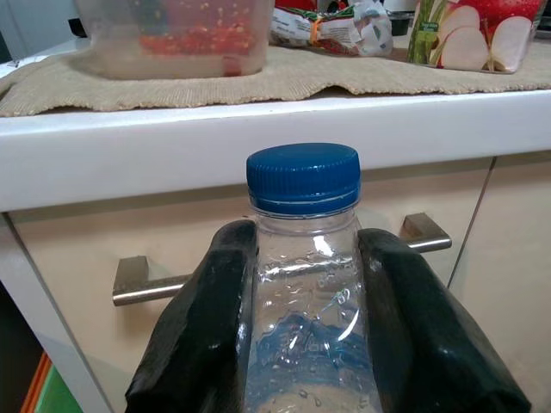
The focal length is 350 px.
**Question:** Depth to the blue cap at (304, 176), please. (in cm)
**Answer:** 8.0 cm

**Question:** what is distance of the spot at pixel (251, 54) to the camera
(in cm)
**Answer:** 20.0 cm

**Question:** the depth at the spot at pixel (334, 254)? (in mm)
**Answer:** 90 mm

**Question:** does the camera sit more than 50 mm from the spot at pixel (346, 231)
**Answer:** yes

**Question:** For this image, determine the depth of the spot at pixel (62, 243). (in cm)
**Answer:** 17.3 cm

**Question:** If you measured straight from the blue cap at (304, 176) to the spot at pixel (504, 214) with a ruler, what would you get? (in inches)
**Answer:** 9.0 in

